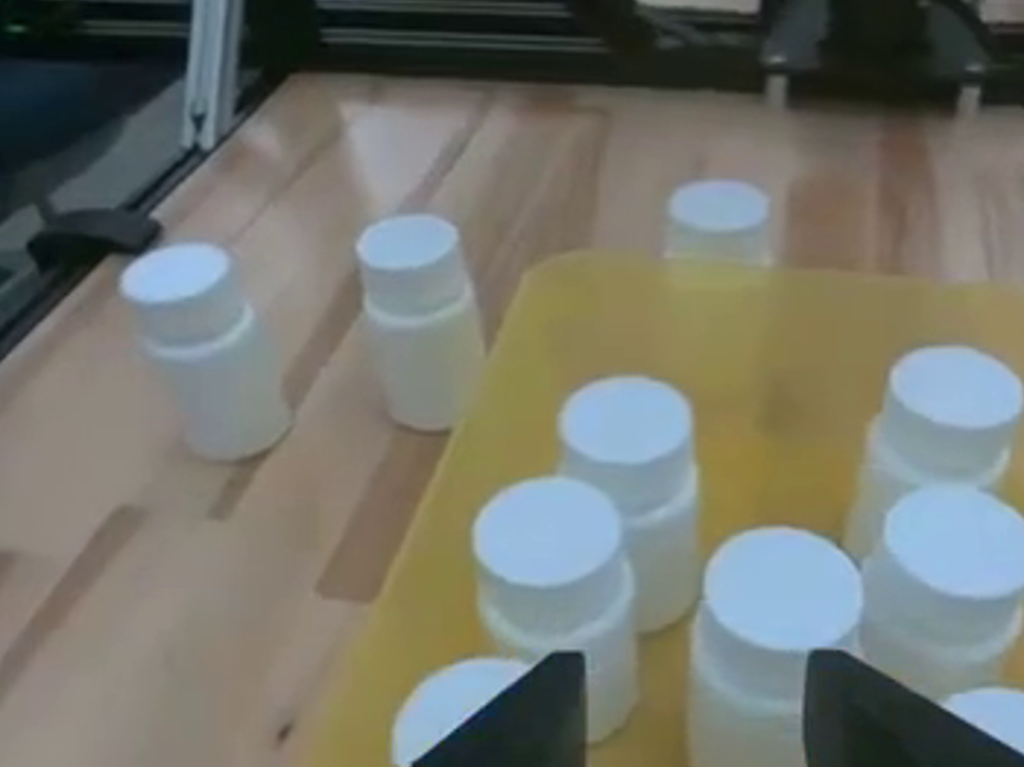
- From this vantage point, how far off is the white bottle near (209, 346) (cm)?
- About 32.0 cm.
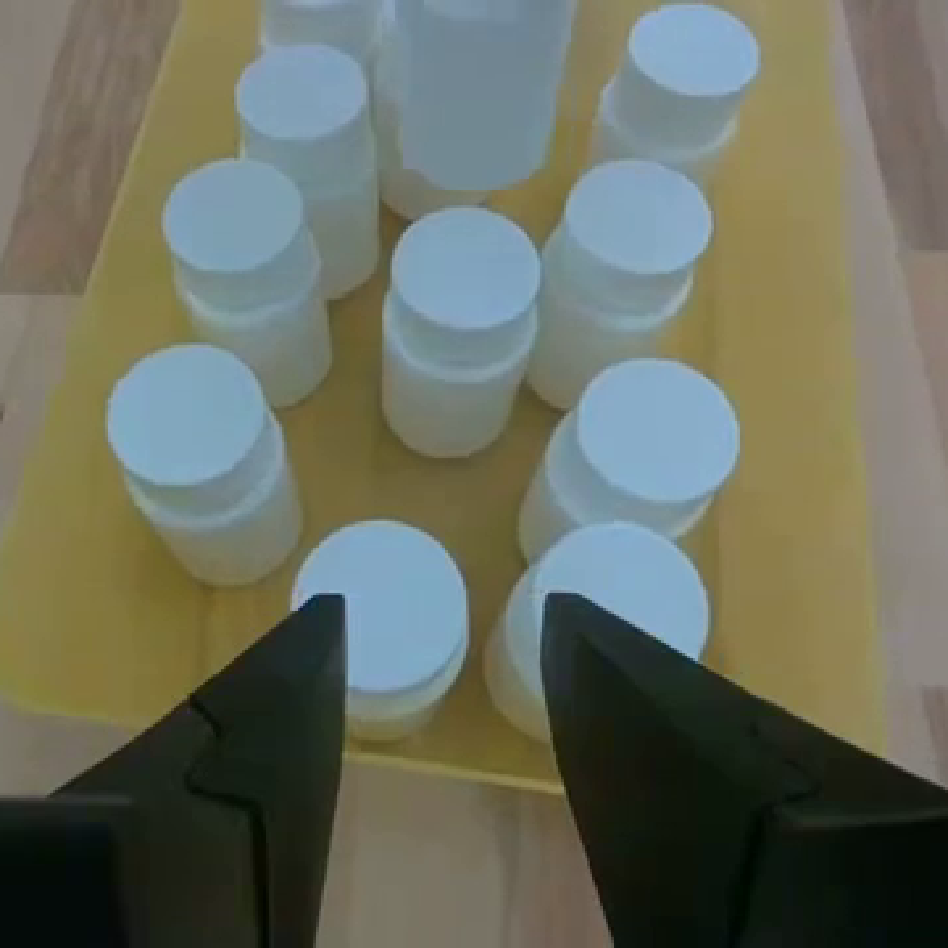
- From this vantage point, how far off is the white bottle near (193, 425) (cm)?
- About 19.0 cm.
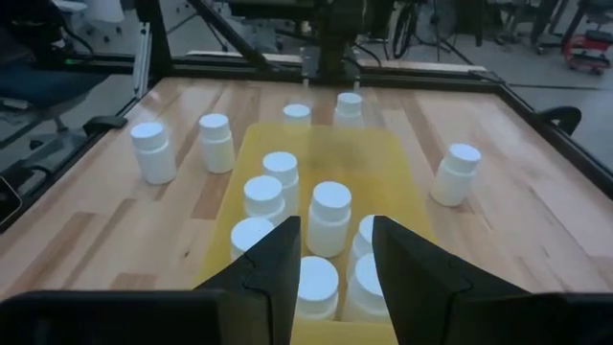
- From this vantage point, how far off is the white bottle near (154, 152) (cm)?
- About 36.6 cm.
